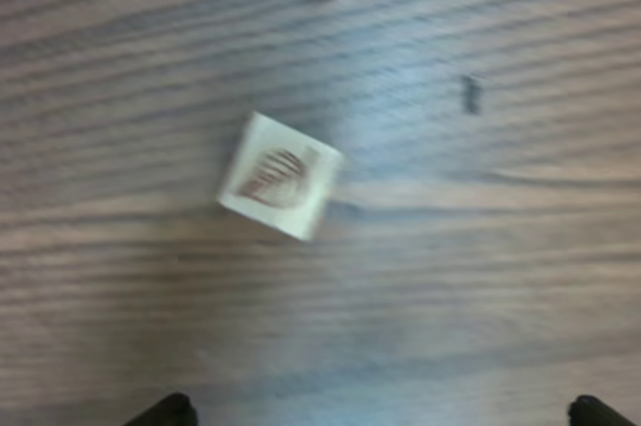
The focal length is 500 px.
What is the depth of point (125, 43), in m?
0.166
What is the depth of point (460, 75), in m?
0.184
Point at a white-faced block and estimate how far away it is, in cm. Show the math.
Position in the image: (287, 165)
Endpoints: (235, 157), (326, 196)
Apparent size = √((326 - 235)² + (196 - 157)²) = 99 px
Actual size ≈ 3.0 cm
Distance from the camera = focal length · actual size / apparent size = 500 · 3.0 / 99 = 15.2 cm
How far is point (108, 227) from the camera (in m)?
0.175
